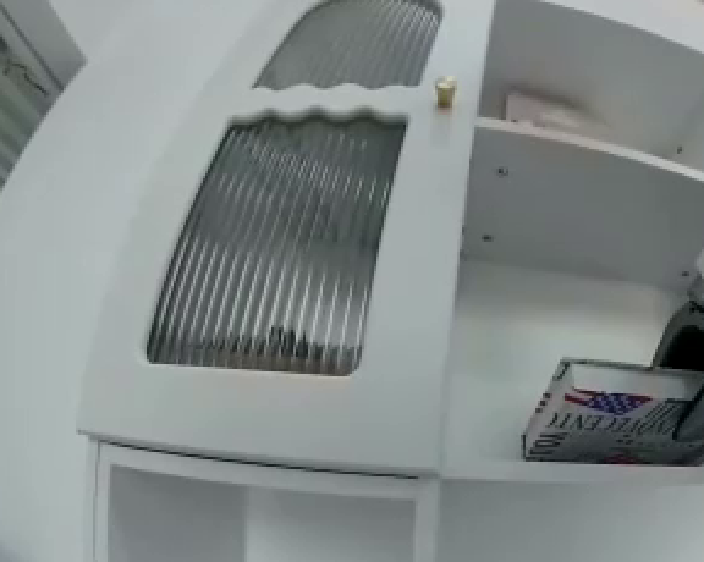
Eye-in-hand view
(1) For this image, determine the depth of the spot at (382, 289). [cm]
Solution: ~27.2cm.
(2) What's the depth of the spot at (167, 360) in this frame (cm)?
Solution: ~29.7cm.
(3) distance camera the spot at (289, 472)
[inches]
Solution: ~9.5in.
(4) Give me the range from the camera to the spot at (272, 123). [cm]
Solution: ~39.1cm.
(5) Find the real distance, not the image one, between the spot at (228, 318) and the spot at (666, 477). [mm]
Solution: ~359mm.
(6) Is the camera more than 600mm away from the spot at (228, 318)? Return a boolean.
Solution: False
